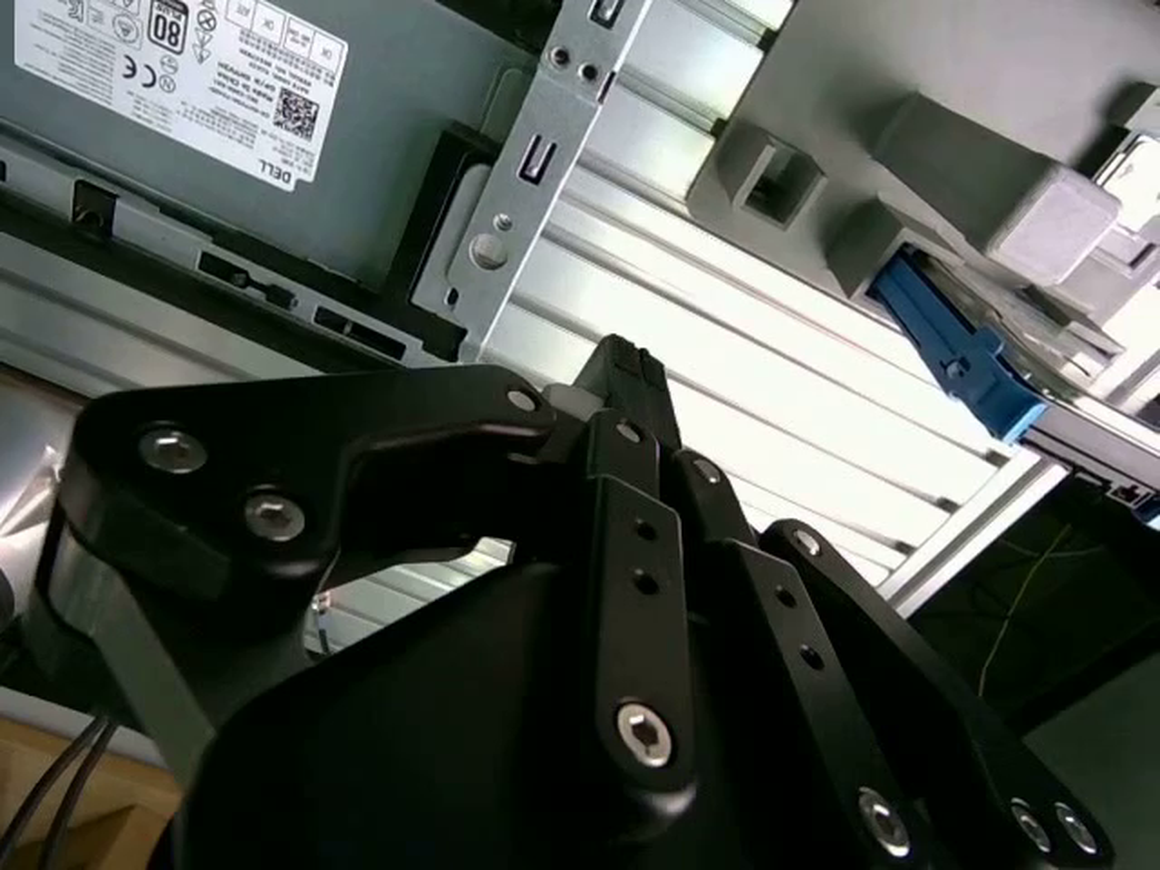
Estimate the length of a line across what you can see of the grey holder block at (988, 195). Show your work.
Real span ≈ 3.0 cm
Edge pixels: (963, 236), (1019, 145)
Apparent span = √((1019 − 963)² + (236 − 145)²) = 107 px
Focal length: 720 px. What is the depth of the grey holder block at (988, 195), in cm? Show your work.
Distance = focal length × real span / apparent span = 720 × 3.0 / 107 = 20.2 cm
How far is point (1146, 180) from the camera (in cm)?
30.6
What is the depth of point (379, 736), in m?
0.06
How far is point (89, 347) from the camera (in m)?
0.41
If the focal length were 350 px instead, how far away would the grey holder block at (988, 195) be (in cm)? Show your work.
Distance = focal length × real span / apparent span = 350 × 3.0 / 107 = 9.8 cm
